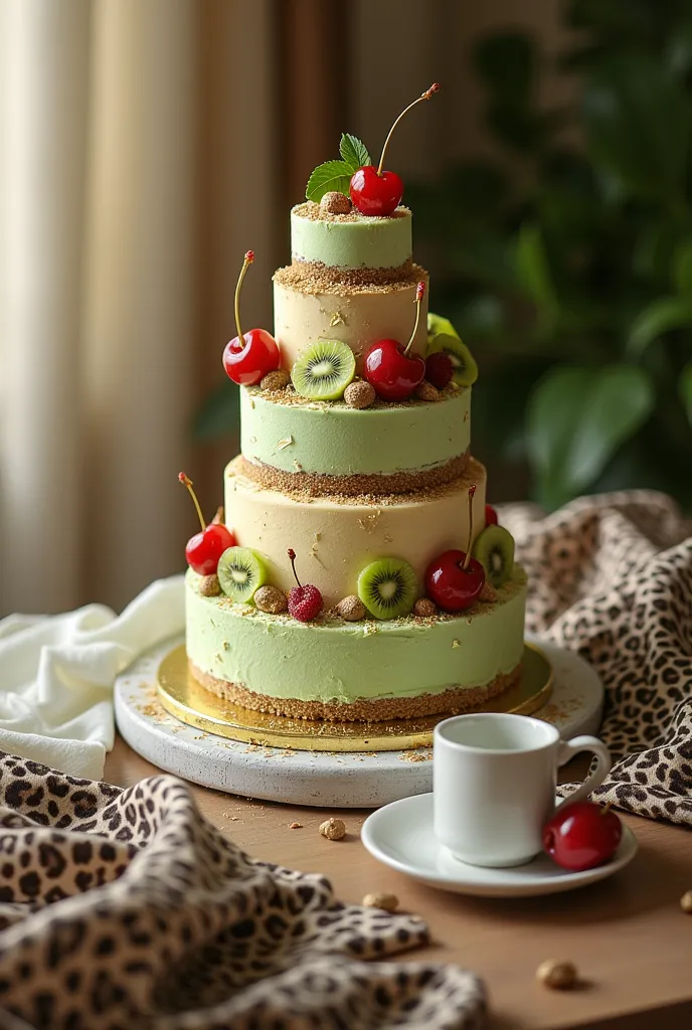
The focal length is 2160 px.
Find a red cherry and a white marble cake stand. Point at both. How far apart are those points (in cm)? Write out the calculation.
Red cherry: at (249, 345), depth ≈ 114.7 cm
White marble cake stand: at (317, 766), depth ≈ 108.9 cm
Gap across the image ≈ 22.1 cm
Depth gap = 114.7 - 108.9 = 5.8 cm
Total distance = √(gap across the image² + depth gap²) = √(22.1² + 5.8²) = 22.8 cm
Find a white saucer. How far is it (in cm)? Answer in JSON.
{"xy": [447, 872], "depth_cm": 100.3}
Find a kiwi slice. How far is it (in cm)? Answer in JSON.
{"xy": [495, 554], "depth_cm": 118.5}
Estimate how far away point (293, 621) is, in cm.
112.8
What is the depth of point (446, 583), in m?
1.13
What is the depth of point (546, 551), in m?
1.42
